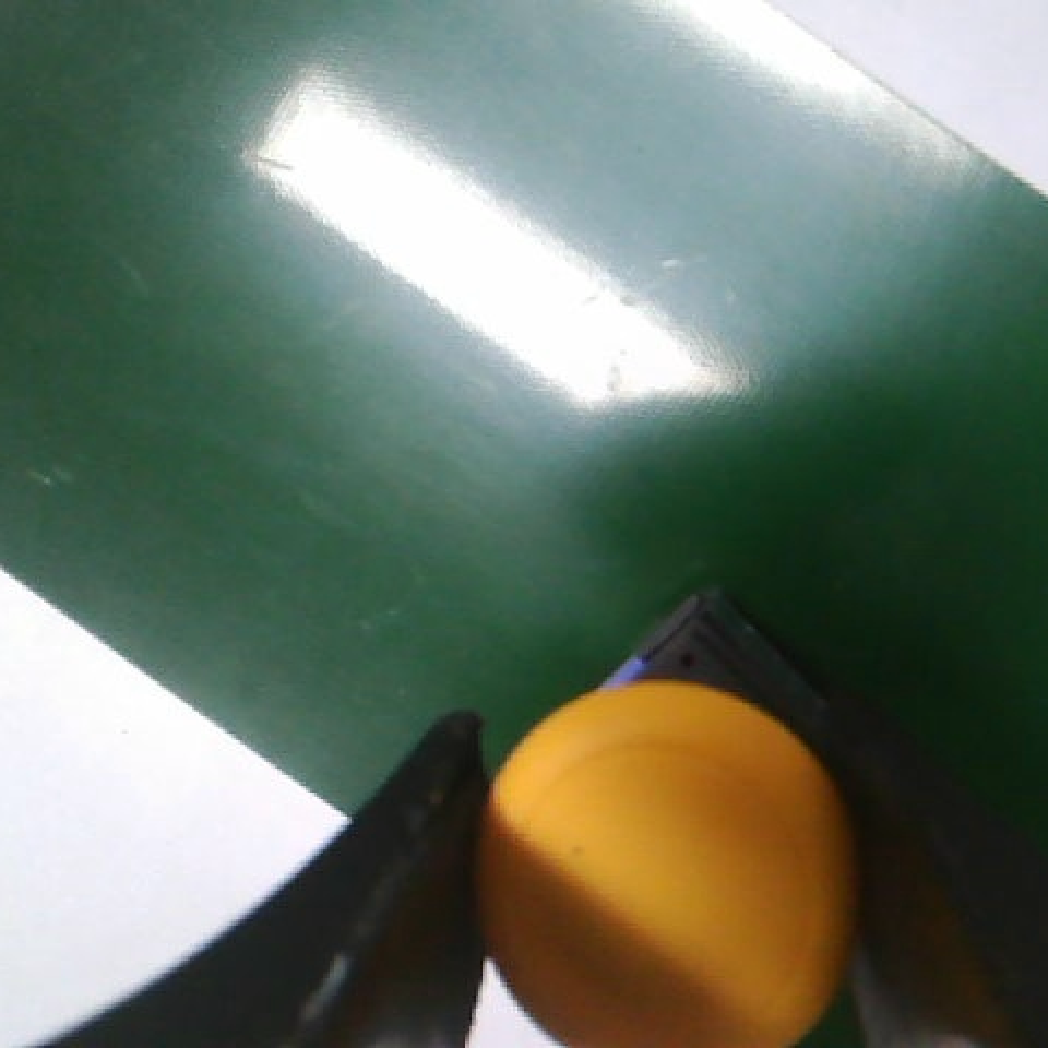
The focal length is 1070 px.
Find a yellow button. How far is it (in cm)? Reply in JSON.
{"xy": [667, 846], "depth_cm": 9.4}
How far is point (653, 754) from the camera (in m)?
0.10
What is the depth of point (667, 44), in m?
0.17
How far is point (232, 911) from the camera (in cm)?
26.0
